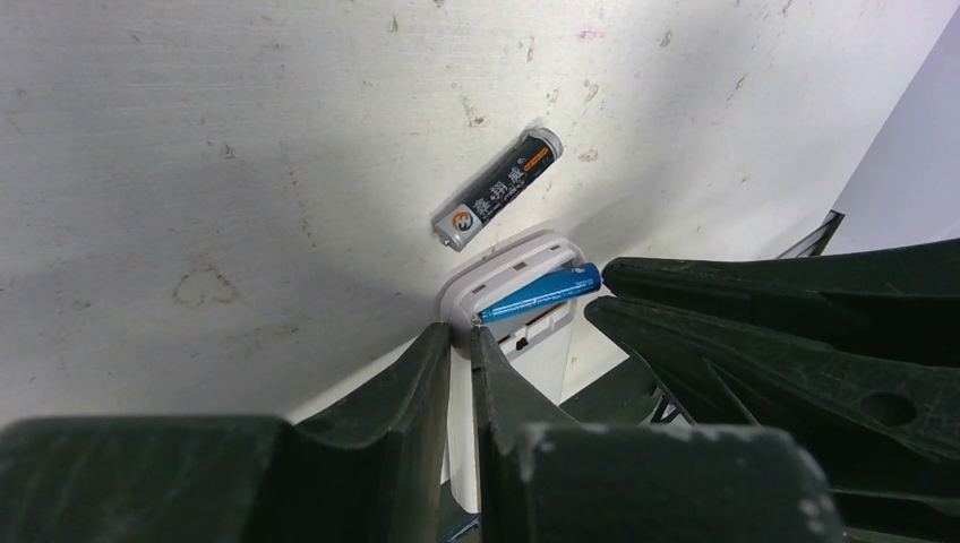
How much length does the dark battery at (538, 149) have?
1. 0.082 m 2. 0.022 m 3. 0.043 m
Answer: 3
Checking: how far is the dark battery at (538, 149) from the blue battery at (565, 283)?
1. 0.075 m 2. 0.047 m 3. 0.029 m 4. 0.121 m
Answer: 2
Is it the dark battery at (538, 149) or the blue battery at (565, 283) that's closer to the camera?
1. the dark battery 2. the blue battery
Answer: 1
